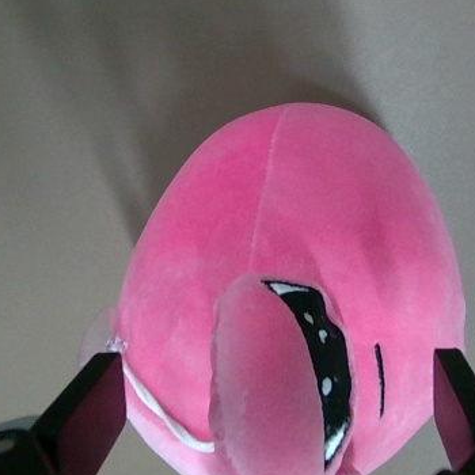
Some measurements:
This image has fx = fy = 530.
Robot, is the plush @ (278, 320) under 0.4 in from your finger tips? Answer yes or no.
no
